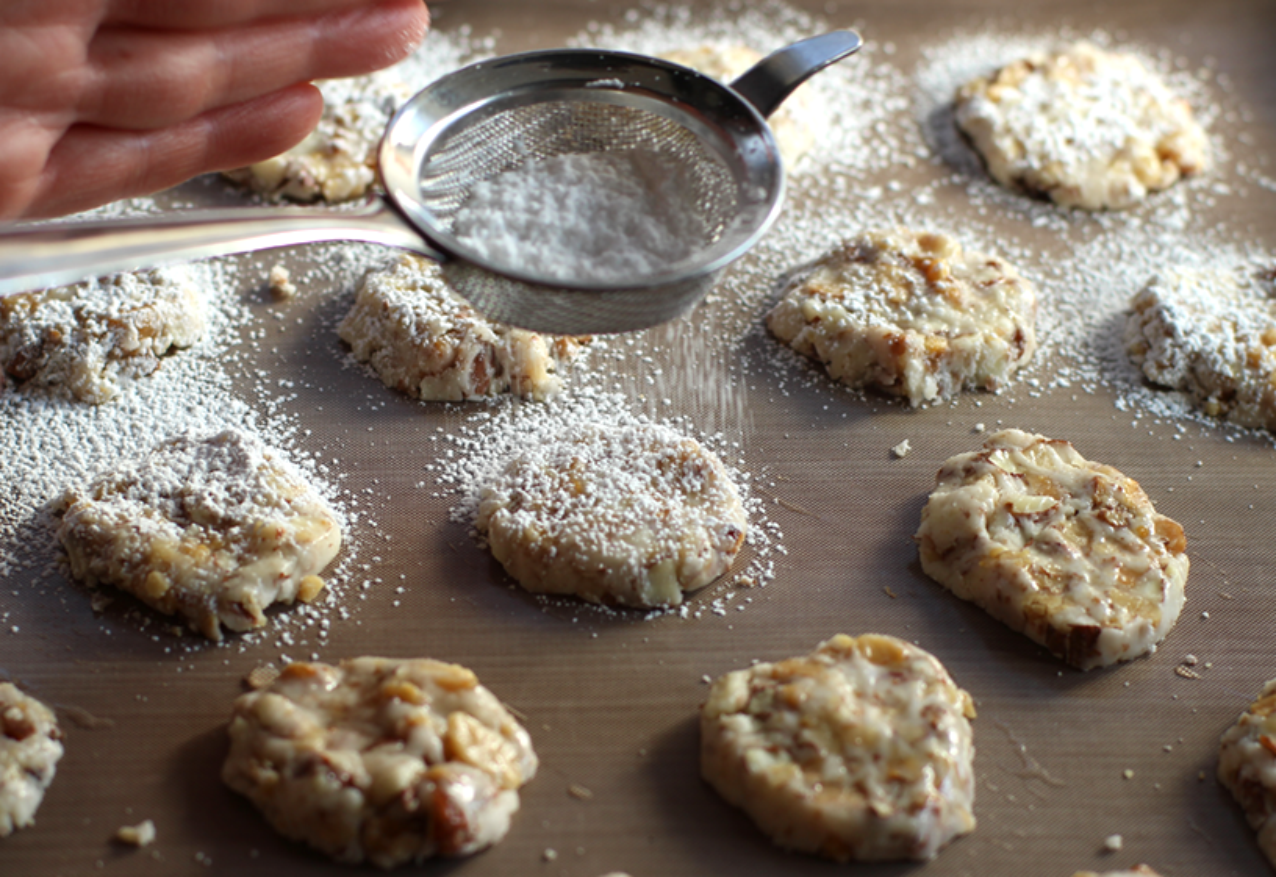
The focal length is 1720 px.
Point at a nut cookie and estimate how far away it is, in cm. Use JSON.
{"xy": [379, 758], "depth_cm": 26.6}
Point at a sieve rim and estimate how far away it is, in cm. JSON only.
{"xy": [588, 86], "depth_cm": 31.7}
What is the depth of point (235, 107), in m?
0.312
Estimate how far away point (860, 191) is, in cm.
39.0
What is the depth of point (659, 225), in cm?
30.4
